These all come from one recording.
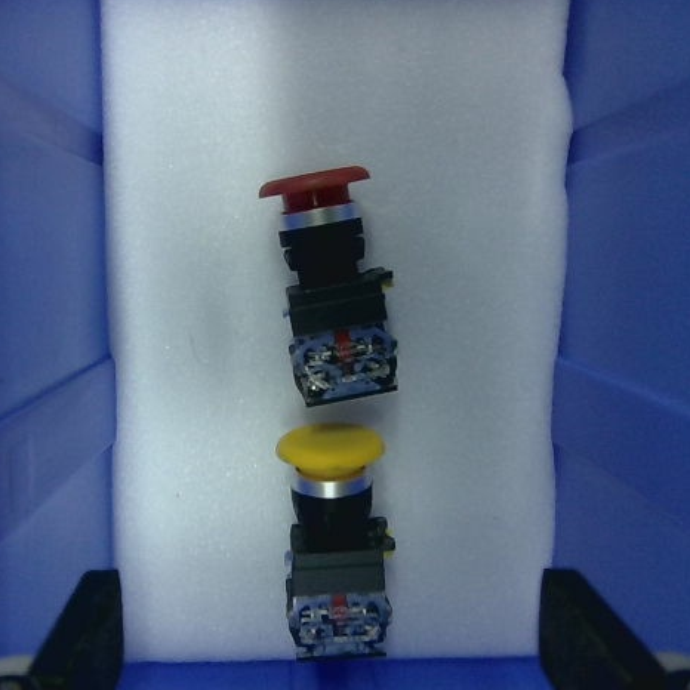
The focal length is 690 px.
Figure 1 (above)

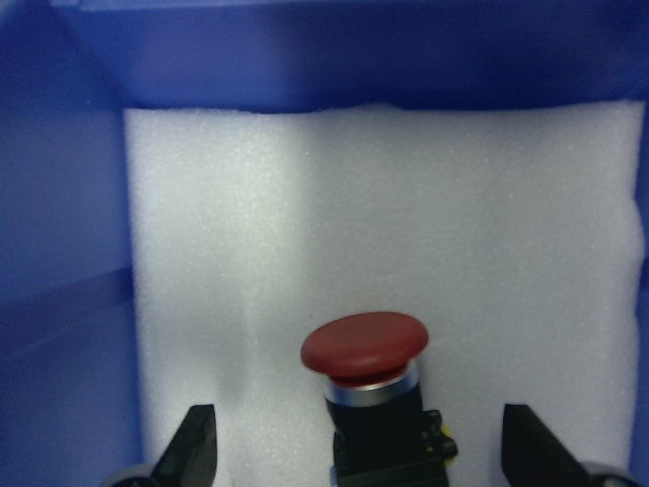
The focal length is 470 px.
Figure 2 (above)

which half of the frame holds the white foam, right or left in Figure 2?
right
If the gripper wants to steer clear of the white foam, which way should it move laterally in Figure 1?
right
